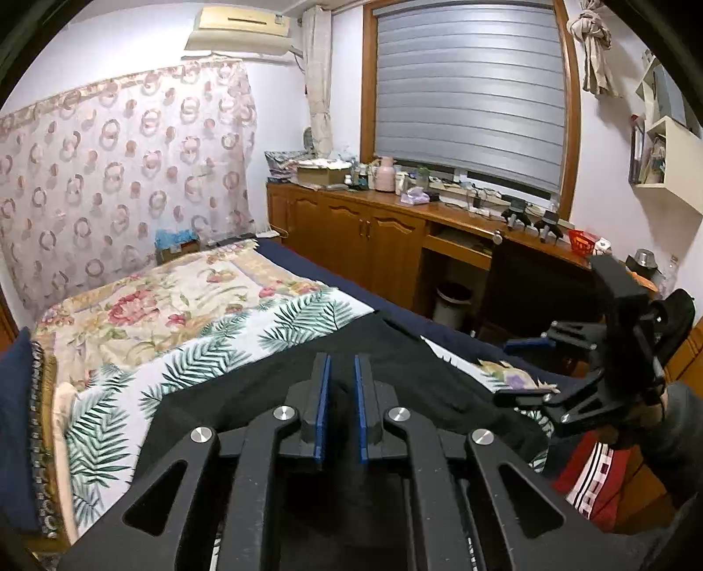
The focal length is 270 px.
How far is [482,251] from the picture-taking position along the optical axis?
1143mm

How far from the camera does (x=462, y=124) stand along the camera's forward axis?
1302 millimetres

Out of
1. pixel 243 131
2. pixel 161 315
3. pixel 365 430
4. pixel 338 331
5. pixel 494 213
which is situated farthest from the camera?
pixel 243 131

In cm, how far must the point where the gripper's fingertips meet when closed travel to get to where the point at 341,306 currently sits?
33.9

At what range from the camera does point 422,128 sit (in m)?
1.498

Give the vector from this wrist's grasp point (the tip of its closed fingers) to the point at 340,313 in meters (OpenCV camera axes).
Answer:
(-0.005, -0.008, 0.318)

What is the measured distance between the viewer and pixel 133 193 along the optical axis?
1341 millimetres

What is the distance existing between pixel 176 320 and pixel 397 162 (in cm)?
168.7

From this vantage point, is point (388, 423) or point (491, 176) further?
point (491, 176)

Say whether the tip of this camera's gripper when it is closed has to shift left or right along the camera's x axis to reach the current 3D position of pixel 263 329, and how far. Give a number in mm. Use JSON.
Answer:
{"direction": "left", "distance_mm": 123}

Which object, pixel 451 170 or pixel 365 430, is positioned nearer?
pixel 365 430

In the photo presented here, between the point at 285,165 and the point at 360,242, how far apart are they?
931mm

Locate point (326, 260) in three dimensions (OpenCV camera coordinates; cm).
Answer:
(-12.3, -26.3, 191.2)

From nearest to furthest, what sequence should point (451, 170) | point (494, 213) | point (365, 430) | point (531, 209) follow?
point (365, 430)
point (531, 209)
point (494, 213)
point (451, 170)

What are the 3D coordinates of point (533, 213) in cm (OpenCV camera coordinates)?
(99.2, -44.0, 112.6)

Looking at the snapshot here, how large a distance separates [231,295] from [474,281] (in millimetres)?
1259

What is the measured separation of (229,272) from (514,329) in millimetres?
1190

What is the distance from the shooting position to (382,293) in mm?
1643

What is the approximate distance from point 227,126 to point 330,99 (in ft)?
2.805

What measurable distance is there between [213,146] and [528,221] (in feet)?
6.870

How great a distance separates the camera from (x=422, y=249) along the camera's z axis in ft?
4.459

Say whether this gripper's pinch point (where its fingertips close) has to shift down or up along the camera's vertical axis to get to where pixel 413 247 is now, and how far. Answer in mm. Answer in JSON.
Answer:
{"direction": "up", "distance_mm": 299}

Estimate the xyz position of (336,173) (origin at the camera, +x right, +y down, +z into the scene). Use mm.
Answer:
(-52, -836, 1700)

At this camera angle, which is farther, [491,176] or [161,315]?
[491,176]

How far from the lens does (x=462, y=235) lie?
128.3 cm

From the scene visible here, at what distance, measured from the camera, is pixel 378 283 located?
1.637 metres

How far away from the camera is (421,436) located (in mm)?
65
